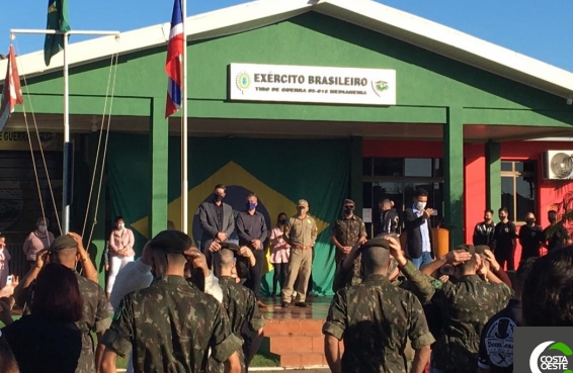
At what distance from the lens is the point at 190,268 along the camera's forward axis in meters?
5.81

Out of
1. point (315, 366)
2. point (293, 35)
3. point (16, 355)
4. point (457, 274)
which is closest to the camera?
point (16, 355)

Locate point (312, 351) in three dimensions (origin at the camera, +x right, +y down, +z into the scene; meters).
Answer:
(0.36, 2.28, 13.06)

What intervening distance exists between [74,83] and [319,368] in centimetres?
569

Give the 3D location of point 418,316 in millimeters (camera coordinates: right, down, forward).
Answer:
(836, 826, 5974)

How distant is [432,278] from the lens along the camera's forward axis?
22.9ft

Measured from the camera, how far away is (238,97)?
1485cm

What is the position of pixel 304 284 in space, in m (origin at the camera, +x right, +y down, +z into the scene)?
(0.31, 1.72, 16.55)

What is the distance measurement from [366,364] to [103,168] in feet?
44.0

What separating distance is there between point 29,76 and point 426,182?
989cm

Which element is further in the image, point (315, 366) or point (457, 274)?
point (315, 366)

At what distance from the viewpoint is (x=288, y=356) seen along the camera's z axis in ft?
42.0

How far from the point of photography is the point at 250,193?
63.9ft

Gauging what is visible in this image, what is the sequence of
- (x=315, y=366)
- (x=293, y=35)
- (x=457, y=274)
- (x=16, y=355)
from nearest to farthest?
(x=16, y=355) → (x=457, y=274) → (x=315, y=366) → (x=293, y=35)

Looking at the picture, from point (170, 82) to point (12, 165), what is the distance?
7776 mm

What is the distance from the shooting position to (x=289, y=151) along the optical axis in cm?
1981

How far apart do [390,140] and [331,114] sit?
5.45 meters

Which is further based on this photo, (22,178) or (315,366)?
(22,178)

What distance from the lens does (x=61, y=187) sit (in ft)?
65.3

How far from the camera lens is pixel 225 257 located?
23.1ft

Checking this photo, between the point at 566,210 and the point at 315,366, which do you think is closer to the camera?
the point at 315,366

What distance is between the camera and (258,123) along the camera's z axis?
17559 mm

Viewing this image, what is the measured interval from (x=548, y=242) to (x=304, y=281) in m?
4.90
